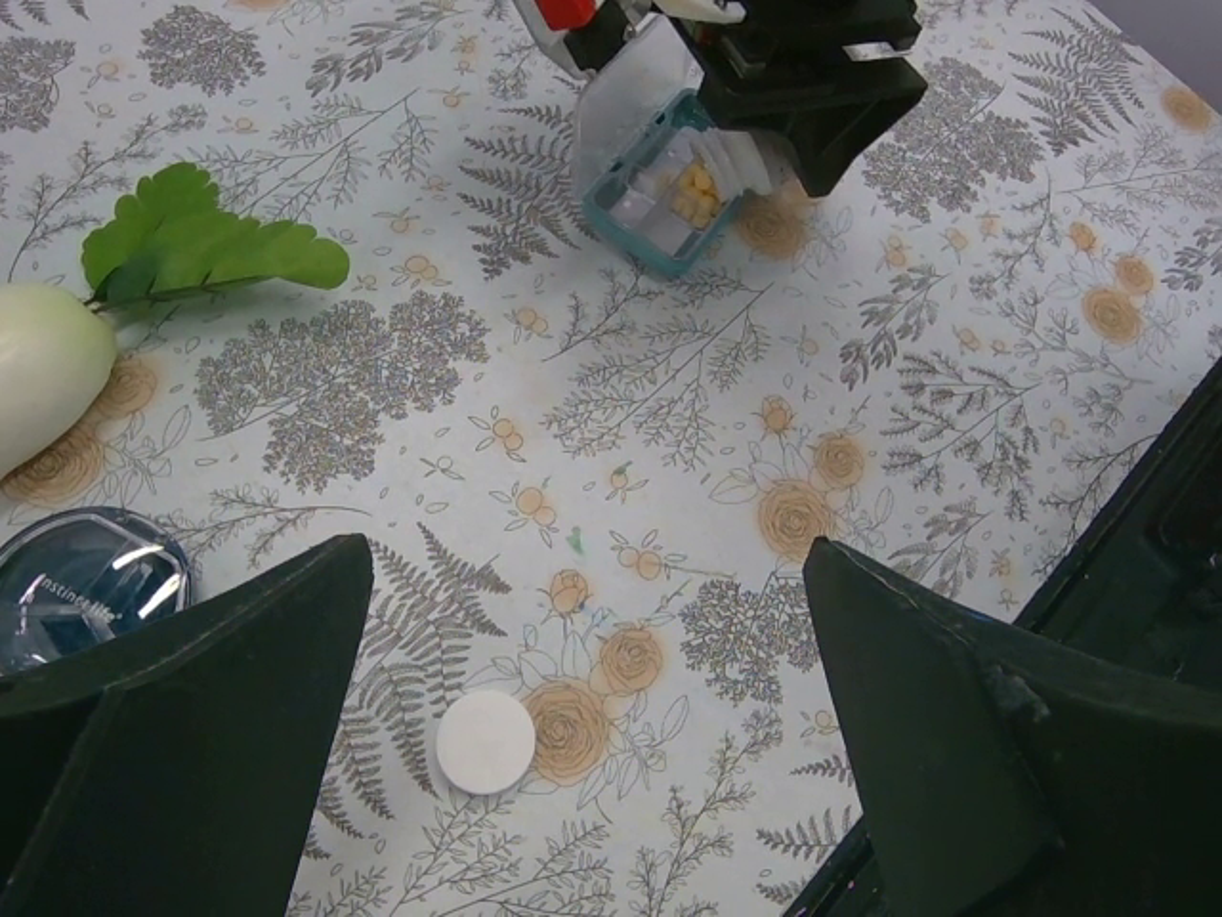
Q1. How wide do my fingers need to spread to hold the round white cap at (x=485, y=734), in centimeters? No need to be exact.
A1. 4 cm wide.

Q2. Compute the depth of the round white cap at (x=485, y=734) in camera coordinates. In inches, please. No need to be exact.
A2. 12 in, roughly.

